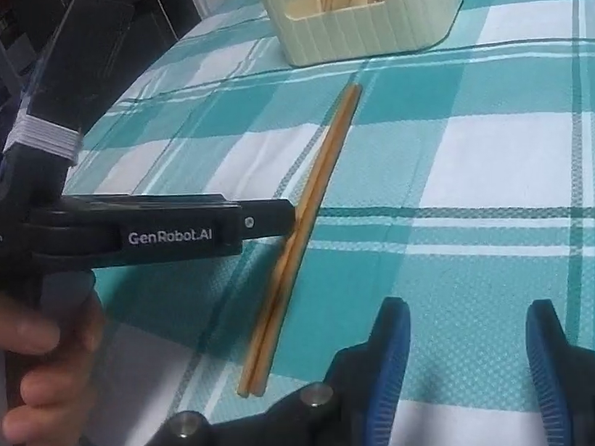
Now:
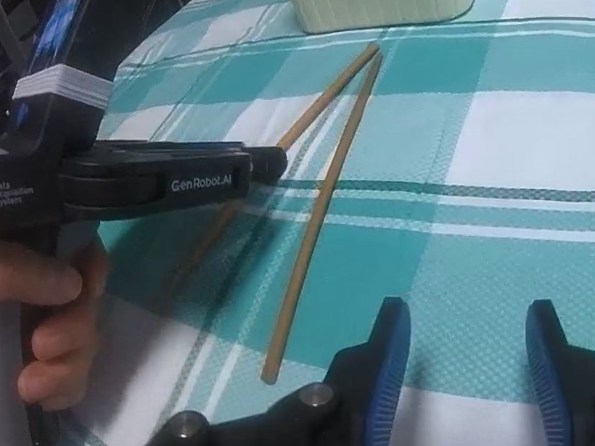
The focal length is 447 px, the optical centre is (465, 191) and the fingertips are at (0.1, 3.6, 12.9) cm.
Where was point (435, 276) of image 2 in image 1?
[410, 294]
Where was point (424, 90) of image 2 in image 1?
[402, 118]
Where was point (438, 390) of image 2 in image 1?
[422, 400]
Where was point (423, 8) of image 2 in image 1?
[400, 38]
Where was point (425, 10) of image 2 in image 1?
[403, 40]
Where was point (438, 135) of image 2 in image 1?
[414, 161]
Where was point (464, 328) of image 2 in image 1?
[441, 343]
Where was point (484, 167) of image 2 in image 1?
[457, 189]
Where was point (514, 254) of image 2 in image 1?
[483, 271]
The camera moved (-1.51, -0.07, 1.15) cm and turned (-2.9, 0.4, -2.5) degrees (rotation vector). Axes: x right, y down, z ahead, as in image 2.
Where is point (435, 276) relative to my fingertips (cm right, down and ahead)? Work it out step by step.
Match in image 1: (410, 294)
Lens distortion: small
With the camera's turn undone = (410, 294) rotated by (2.9, -0.4, 2.5) degrees = (403, 268)
Shift in x = 403 − 435 = -32 px
Pixels from centre = 403 − 465 = -62 px
Depth = (focal length × move right − pixels from centre × move ahead) ÷ shift = (447 × (-1.51) − (-62) × 1.15) ÷ (-32) = (-674.97 − (-71.3)) ÷ (-32) = -603.67 ÷ (-32) = 18.9 cm
Right of the camera = (x − centre x) × depth ÷ focal length = (435 − 465) × 18.9 ÷ 447 = -1.3 cm
Down from the camera = (y − centre y) × depth ÷ focal length = (276 − 191) × 18.9 ÷ 447 = 3.6 cm
From the fingertips = (right, down, depth) − fingertips = (-1.3, 3.6, 18.9) − (0.1, 3.6, 12.9) = (-1.4, 0.0, 6.0) cm
Between the fingers? no
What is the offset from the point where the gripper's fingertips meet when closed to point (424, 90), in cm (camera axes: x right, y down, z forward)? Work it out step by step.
Match in image 1: (402, 118)
Lens distortion: small
With the camera's turn undone = (402, 118) rotated by (2.9, -0.4, 2.5) degrees = (402, 92)
Shift in x = 402 − 424 = -22 px
Pixels from centre = 402 − 465 = -63 px
Depth = (focal length × move right − pixels from centre × move ahead) ÷ shift = (447 × (-1.51) − (-63) × 1.15) ÷ (-22) = (-674.97 − (-72.45)) ÷ (-22) = -602.52 ÷ (-22) = 27.4 cm
Right of the camera ≈ -2.5 cm
Down from the camera ≈ -6.4 cm
From the fingertips = (right, down, depth) − fingertips = (-2.5, -6.4, 27.4) − (0.1, 3.6, 12.9) = (-2.6, -10.0, 14.5) cm
Between the fingers? no
